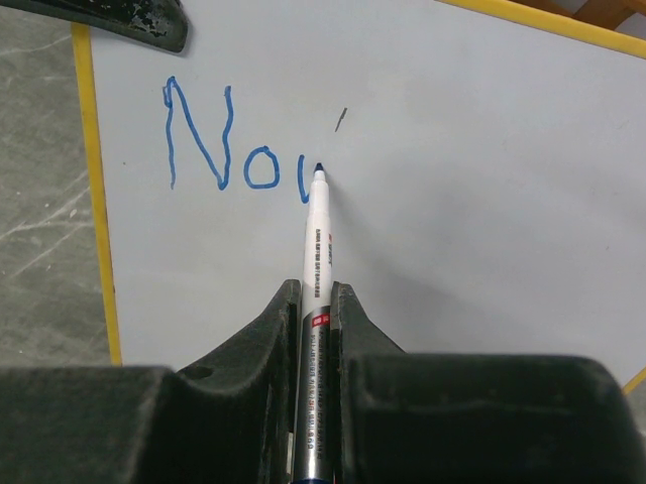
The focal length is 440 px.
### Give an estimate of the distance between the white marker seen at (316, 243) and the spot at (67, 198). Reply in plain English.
They're about 283 mm apart.

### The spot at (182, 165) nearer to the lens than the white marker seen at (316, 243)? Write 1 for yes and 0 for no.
0

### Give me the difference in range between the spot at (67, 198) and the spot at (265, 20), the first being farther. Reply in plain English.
It's 188 mm deeper.

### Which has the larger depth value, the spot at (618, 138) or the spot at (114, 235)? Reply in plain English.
I think the spot at (114, 235).

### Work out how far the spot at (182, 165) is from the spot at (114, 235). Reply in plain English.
Approximately 57 mm.

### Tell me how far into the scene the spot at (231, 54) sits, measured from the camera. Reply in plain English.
Roughly 169 mm from the viewpoint.

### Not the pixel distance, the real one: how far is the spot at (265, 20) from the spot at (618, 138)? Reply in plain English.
156 mm

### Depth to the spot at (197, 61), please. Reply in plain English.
171 mm, roughly.

